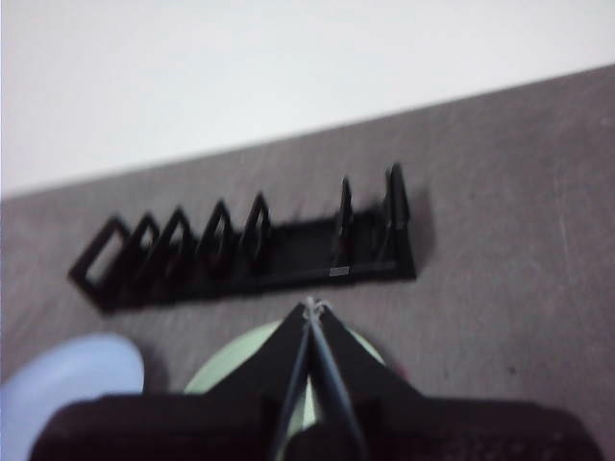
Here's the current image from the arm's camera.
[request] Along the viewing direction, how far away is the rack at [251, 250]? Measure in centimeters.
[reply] 54.1 centimeters
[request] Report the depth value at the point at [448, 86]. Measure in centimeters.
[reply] 73.3 centimeters
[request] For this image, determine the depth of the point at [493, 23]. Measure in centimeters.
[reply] 65.9 centimeters
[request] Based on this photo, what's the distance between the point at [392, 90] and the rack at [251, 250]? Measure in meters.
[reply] 0.400 meters
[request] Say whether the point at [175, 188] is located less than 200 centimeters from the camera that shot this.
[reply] yep
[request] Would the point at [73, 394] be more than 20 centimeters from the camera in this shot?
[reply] yep
